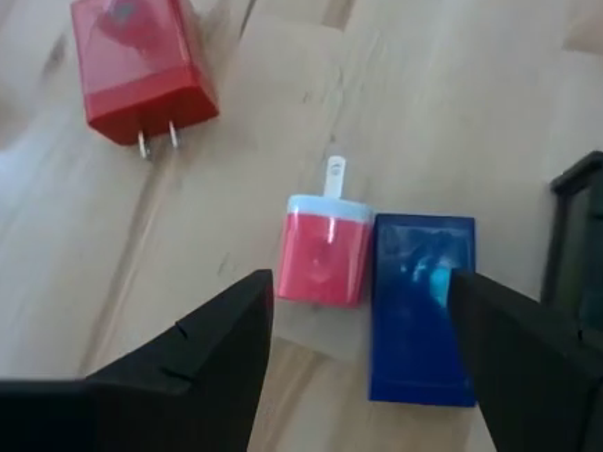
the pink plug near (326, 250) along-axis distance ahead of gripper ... 3.1 centimetres
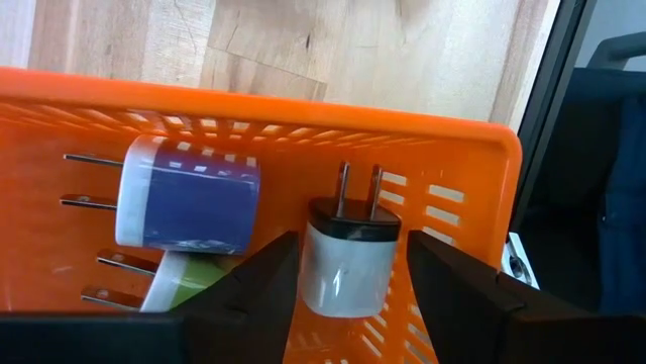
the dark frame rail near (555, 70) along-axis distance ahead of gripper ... 6.6 centimetres
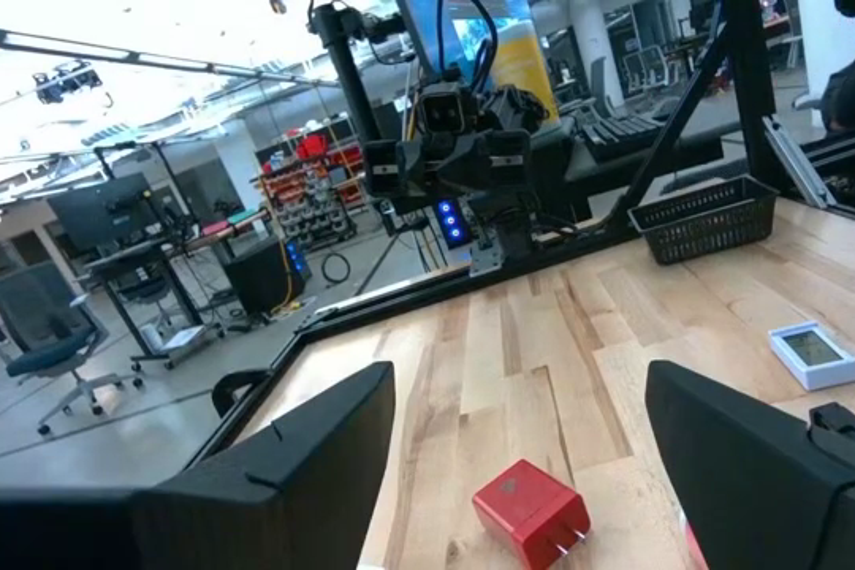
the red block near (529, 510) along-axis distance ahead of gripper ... 13.1 centimetres
